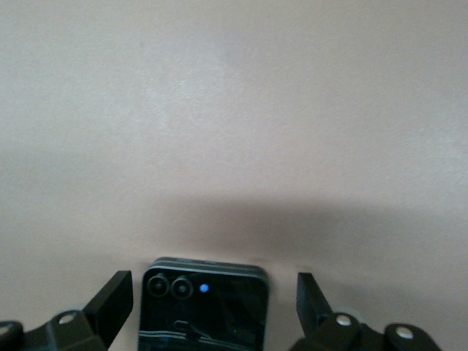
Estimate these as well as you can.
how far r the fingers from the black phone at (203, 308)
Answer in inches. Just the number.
0.7
